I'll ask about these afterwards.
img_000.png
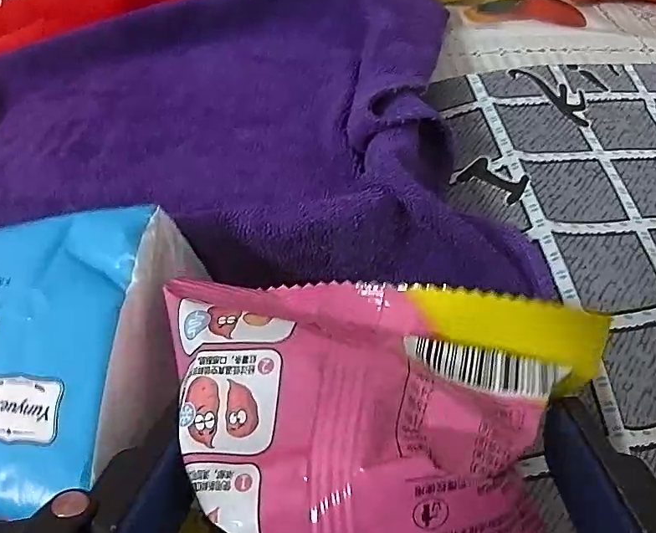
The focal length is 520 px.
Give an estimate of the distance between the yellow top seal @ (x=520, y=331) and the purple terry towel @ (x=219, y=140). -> Roughly 18.2 cm.
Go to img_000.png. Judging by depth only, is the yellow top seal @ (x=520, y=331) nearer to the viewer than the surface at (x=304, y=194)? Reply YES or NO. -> YES
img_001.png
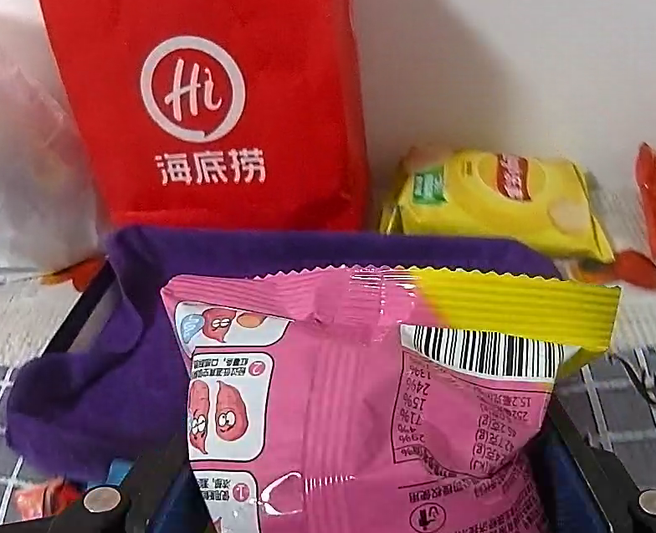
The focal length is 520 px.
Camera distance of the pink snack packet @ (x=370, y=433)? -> Its depth is about 7.6 cm.
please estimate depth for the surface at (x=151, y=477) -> Roughly 8.1 cm from the viewpoint.
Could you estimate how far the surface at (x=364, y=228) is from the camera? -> 42.7 cm from the camera.
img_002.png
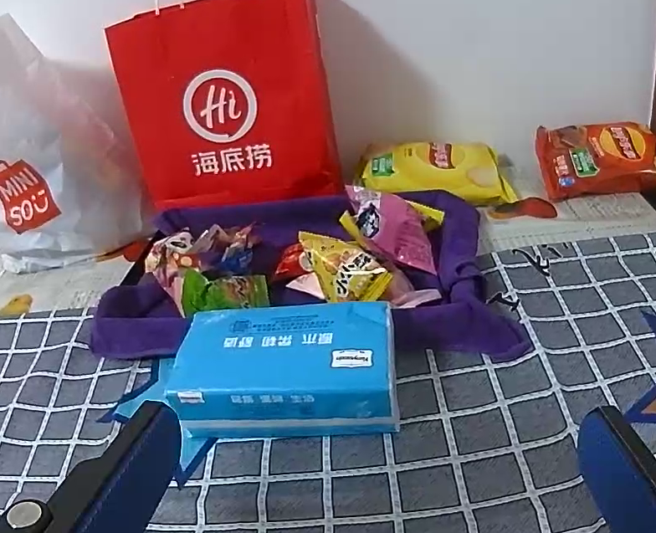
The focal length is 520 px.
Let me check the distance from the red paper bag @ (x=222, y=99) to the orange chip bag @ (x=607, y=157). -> That's roughly 46.8 cm.
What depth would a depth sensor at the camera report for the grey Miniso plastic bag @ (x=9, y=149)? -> Estimated at 50.8 cm.
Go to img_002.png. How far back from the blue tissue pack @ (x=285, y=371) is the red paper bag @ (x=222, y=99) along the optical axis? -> Estimated 20.1 cm.
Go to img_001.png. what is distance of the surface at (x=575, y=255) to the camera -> About 38.1 cm from the camera.
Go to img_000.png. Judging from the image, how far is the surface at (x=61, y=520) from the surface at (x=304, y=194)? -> Estimated: 14.6 cm.
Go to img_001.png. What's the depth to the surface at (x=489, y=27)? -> Close to 39.4 cm.
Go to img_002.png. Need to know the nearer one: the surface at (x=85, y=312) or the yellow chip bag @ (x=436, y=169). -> The surface at (x=85, y=312) is closest.
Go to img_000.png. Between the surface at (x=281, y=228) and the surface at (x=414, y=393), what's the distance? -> Around 7.6 cm.
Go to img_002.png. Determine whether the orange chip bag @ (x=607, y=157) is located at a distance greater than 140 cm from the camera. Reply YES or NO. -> NO
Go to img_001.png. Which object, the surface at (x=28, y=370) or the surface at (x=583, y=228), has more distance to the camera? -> The surface at (x=583, y=228) sits farther back.
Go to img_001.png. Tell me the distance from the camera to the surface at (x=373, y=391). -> Roughly 8.1 cm from the viewpoint.
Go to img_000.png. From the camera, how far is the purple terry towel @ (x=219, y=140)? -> Roughly 23.4 cm.
